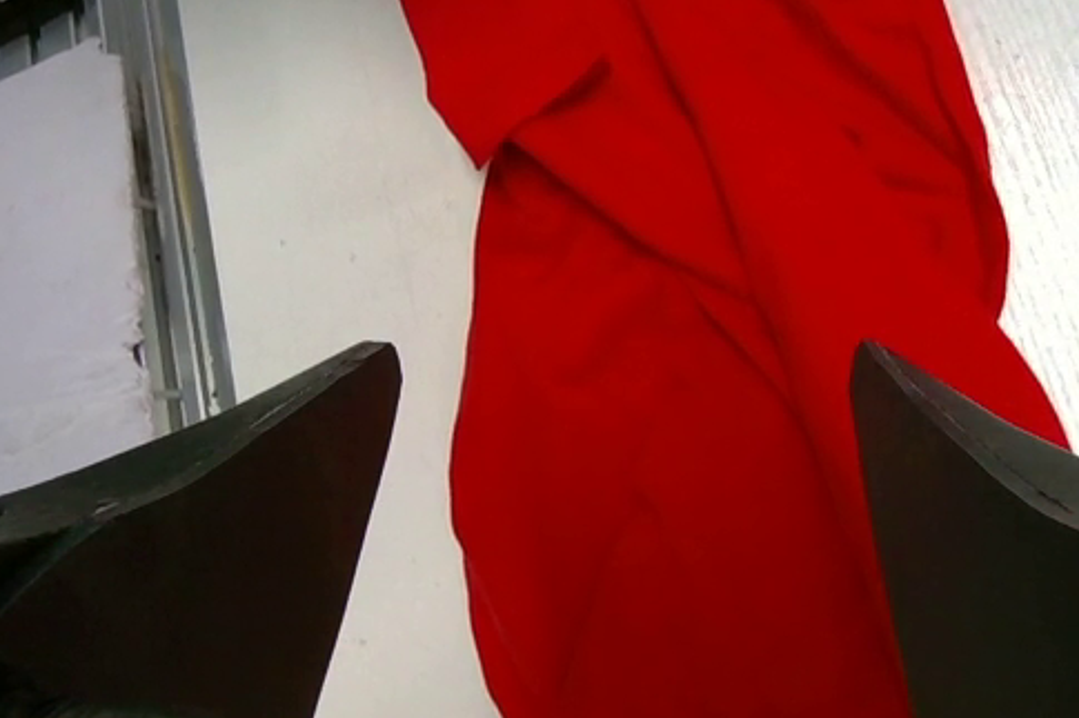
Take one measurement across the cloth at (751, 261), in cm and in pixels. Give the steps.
Real span ≈ 19.0 cm
Endpoints: (474, 298), (1003, 228)
Apparent span = √((1003 - 474)² + (298 - 228)²) = 534 px
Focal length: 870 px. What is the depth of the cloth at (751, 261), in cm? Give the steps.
Depth = focal length · real span / apparent span = 870 · 19.0 / 534 = 31.0 cm
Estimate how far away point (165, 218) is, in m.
0.407
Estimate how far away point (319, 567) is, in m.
0.117
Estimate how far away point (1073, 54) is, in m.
0.301
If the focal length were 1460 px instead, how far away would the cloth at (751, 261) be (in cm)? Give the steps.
Depth = focal length · real span / apparent span = 1460 · 19.0 / 534 = 51.9 cm
